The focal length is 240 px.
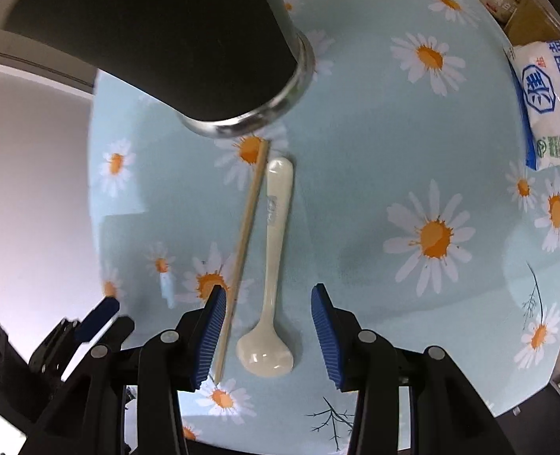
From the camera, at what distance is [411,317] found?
13.3cm

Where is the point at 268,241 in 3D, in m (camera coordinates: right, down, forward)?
(-0.007, 0.009, 0.154)

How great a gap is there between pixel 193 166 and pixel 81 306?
4.349 feet

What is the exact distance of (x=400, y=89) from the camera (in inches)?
5.13

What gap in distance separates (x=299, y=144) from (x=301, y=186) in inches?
1.10

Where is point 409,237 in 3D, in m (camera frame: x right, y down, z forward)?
(0.080, 0.006, 0.134)

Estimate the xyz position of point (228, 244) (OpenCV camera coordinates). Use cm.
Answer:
(-3.5, 1.2, 16.5)

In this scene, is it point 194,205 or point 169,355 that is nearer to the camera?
point 169,355

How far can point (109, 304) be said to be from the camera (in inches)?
6.65

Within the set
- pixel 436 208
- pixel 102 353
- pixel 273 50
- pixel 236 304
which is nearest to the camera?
pixel 102 353

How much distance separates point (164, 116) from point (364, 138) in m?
0.16

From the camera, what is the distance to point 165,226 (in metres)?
0.18

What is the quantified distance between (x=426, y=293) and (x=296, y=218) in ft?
0.32

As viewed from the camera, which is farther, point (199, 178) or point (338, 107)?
point (199, 178)

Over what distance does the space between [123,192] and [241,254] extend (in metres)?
0.14

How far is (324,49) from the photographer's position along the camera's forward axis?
14.2 cm

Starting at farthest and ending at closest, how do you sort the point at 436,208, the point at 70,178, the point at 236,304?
the point at 70,178 > the point at 236,304 > the point at 436,208

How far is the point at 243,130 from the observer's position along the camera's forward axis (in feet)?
0.52

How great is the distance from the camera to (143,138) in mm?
186

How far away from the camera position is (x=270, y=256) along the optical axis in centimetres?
15.5

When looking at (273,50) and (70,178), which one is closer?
(273,50)

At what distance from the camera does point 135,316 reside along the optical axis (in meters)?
0.20

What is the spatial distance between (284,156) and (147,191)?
12.2 centimetres
